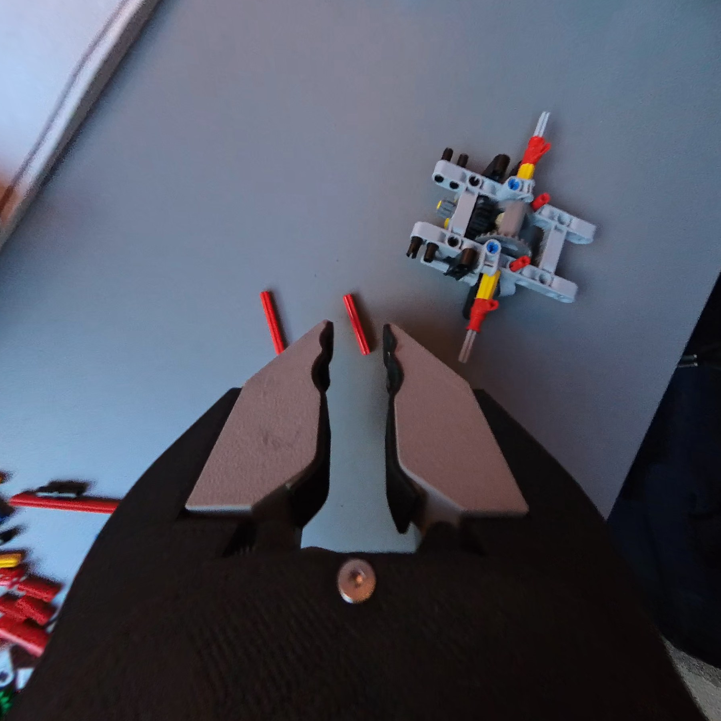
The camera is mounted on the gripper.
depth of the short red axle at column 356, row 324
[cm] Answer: 16.0 cm
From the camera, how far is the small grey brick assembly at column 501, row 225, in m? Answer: 0.150 m
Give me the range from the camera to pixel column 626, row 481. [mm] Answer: 231 mm
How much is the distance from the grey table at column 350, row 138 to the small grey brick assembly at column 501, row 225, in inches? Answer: 3.4 in
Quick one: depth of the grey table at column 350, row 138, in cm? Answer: 16.1 cm
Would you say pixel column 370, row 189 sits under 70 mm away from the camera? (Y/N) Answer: N
